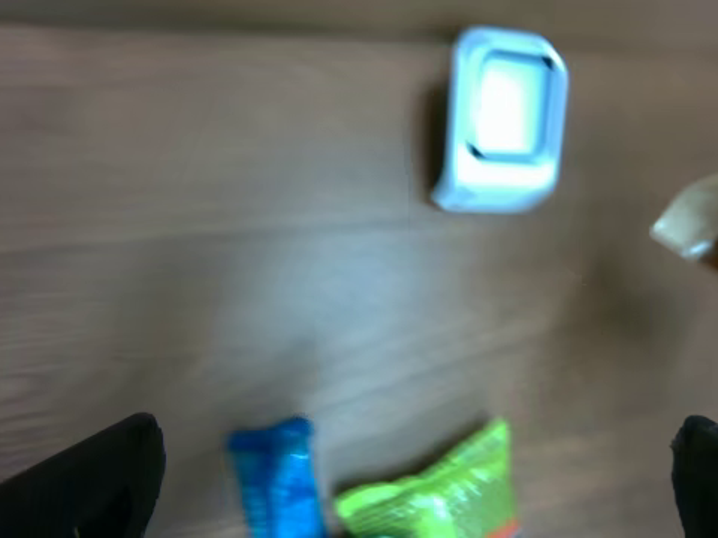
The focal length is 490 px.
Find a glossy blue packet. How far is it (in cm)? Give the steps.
Position in the image: (268, 450)
Opposite edges: (241, 486), (312, 476)
Size in the image = √((312 - 241)² + (486 - 476)²) = 72 px
True size ≈ 4.9 cm
Distance from the camera = focal length · true size / size in the image = 490 · 4.9 / 72 = 33.3 cm
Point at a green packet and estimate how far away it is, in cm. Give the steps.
Position in the image: (448, 502)
Opposite edges: (341, 494), (509, 478)
Size in the image = √((509 - 341)² + (494 - 478)²) = 169 px
True size ≈ 13.3 cm
Distance from the camera = focal length · true size / size in the image = 490 · 13.3 / 169 = 38.6 cm
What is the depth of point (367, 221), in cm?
40.9
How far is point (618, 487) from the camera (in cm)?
44.4
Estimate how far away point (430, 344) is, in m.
0.411
